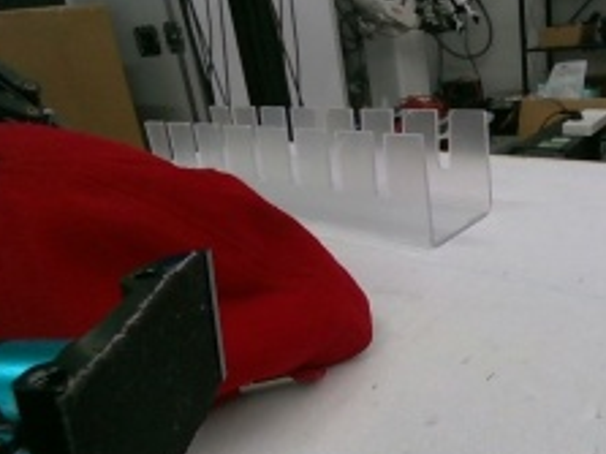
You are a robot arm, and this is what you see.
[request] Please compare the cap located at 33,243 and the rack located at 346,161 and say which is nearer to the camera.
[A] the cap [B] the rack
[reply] A
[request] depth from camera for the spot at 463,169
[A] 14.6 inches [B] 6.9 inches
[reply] A
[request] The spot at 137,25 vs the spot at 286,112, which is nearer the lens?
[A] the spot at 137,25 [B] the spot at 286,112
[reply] B
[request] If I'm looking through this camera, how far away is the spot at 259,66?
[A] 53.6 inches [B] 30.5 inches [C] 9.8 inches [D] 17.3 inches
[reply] A
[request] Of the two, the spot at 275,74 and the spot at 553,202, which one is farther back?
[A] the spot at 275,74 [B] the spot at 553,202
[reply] A
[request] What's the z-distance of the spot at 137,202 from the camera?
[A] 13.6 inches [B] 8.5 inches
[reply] B
